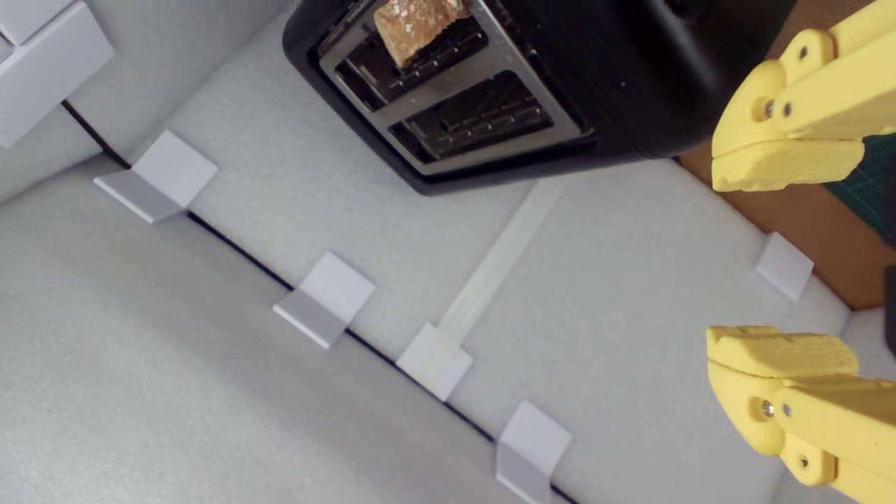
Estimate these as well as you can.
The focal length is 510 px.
Q: After swapping the positions of the toaster and the block seen at (785, 267) in an editor, which side of the block seen at (785, 267) is the toaster on, right or left?
A: right
Q: Would shifting the block seen at (785, 267) a little to the right in the picture bring it closer to the toaster there?
A: no
Q: Pulled directly away from the camera, would the toaster lead the way ahead of the block seen at (785, 267)?
A: no
Q: Which of the toaster or the block seen at (785, 267) sits with a smaller gap to the image's lower border?
A: the block
